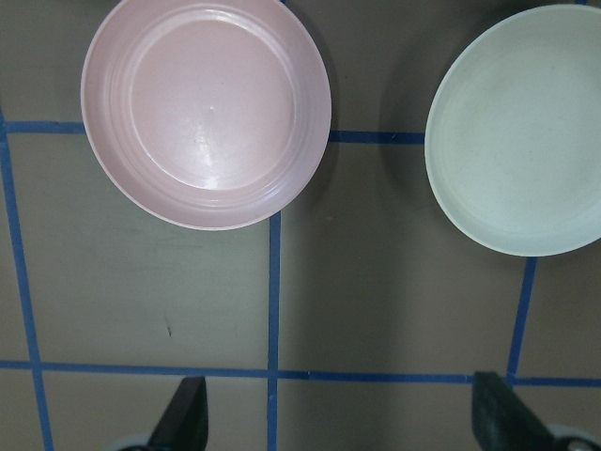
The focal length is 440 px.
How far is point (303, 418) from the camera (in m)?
0.46
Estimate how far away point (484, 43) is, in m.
0.33
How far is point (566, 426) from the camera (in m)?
0.46
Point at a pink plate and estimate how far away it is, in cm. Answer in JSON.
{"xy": [208, 103], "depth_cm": 36.8}
